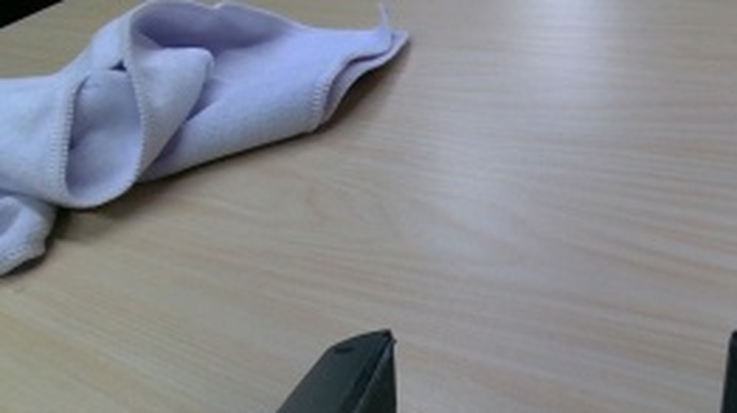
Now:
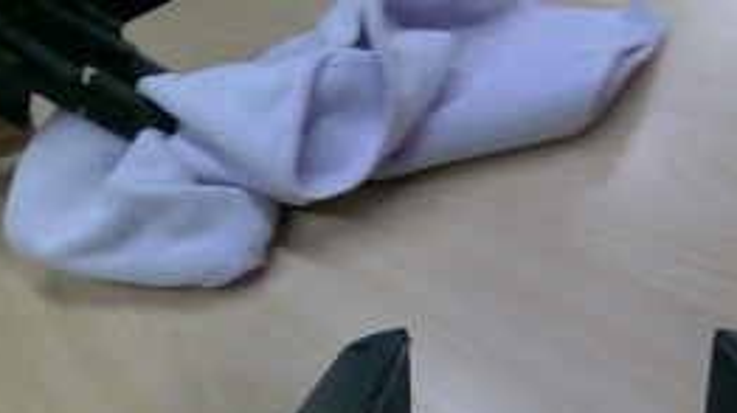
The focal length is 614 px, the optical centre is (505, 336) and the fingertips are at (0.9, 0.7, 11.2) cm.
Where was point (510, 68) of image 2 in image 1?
[257, 76]
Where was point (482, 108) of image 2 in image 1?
[229, 111]
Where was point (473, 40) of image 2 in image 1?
[231, 54]
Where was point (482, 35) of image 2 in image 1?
[239, 48]
